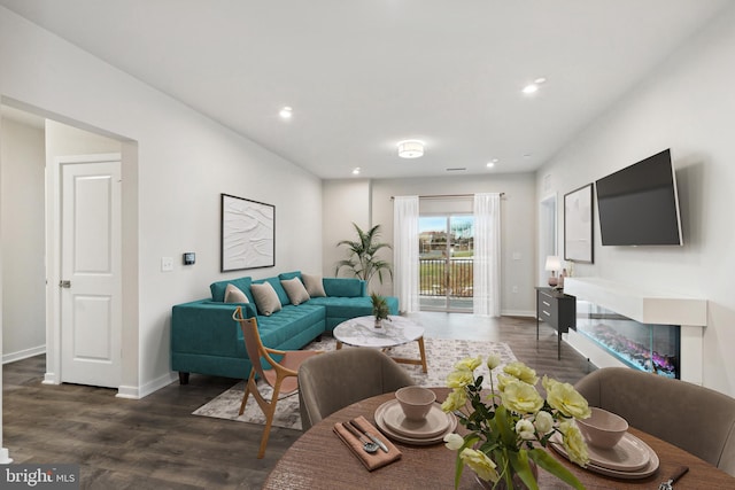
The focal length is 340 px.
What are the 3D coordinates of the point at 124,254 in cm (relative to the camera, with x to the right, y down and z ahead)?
(-206, 8, 285)

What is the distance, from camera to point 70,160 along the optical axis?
3.10 m

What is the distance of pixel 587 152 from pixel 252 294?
4.20 meters

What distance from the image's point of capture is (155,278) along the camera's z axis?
2.99 metres

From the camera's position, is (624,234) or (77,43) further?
(624,234)

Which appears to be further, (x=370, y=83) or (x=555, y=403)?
(x=370, y=83)

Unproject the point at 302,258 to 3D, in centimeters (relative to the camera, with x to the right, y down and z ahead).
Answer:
(-117, 25, 605)

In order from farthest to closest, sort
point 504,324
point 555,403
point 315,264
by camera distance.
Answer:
point 315,264
point 504,324
point 555,403

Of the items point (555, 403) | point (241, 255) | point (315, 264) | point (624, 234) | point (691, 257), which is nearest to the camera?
point (555, 403)

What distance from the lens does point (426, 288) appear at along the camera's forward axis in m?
6.85

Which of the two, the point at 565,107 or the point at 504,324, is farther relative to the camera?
the point at 504,324

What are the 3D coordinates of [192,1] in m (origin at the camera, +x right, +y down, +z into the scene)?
(-1.00, -1.40, 1.92)

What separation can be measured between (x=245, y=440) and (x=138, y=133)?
8.41 feet

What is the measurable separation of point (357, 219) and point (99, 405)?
4.91 meters

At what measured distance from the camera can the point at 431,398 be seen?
1.06 m

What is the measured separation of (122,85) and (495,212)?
5.67 metres

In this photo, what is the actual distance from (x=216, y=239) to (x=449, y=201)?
4.42 meters

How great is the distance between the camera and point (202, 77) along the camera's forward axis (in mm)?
2773

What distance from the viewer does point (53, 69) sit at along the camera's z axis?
221 centimetres

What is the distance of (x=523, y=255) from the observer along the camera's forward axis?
625cm

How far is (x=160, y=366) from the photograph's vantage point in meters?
3.04

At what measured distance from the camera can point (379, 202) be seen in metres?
6.91

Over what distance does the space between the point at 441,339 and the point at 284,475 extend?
4058 millimetres
